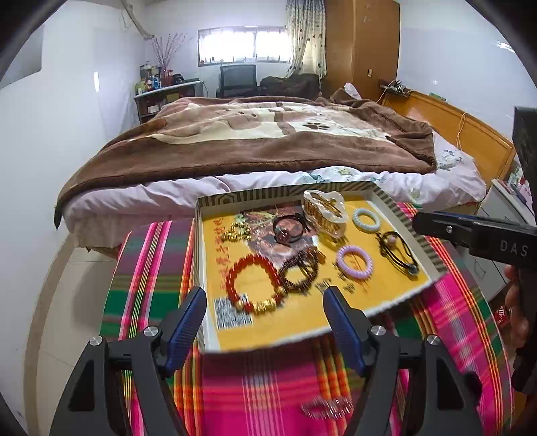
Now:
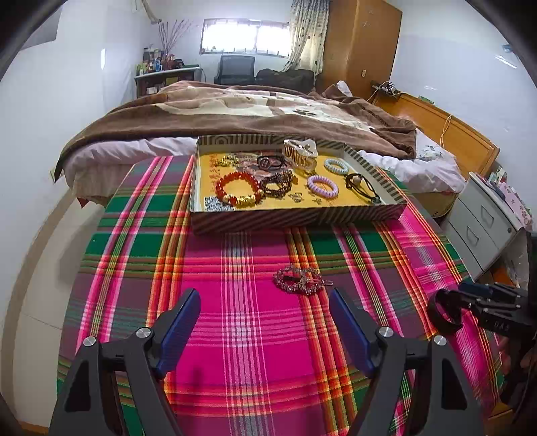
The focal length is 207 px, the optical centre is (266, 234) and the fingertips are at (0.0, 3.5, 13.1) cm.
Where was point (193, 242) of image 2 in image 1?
[209, 367]
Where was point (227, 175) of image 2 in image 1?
[238, 262]
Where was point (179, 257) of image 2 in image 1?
[196, 386]
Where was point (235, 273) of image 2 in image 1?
[260, 405]
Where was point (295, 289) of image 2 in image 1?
[323, 416]
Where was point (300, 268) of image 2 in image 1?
[330, 399]
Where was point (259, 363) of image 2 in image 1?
out of view
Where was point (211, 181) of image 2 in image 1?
[220, 270]
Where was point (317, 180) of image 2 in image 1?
[348, 251]
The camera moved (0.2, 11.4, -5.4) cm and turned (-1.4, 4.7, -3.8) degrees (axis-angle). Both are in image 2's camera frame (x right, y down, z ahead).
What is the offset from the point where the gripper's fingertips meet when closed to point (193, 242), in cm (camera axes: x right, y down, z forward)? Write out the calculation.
Match in image 1: (209, 367)
Lens distortion: too large to triangulate
Estimated depth ≈ 21.7 cm
Right of the camera ≈ -7.9 cm
Down from the camera ≈ 0.9 cm
From the fingertips = (right, down, depth) - fingertips = (-7.9, 0.9, 21.7) - (0.0, 3.5, 13.1) = (-7.9, -2.6, 8.6) cm
Would the fingertips close on that exact spot? no
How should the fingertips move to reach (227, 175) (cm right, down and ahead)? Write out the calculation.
Match in image 1: (238, 262)
Lens distortion: small
Corrected for the turn = (238, 262) rotated by (1.4, -4.7, 3.8) degrees = (219, 255)
Parallax in y = 255 - 175 = 80 px
Pixels from centre = 255 - 234 = 21 px
Depth = (focal length × move down - pixels from centre × move ahead) / parallax = (207 × 11.4 - 21 × (-5.4)) / 80 = (2359.8 - (-113.4)) / 80 = 2473.2 / 80 = 30.9 cm
Right of the camera ≈ -6.1 cm
Down from the camera ≈ -9.3 cm
From the fingertips = (right, down, depth) - fingertips = (-6.1, -9.3, 30.9) - (0.0, 3.5, 13.1) = (-6.1, -12.8, 17.8) cm
Would the fingertips close on that exact spot? no
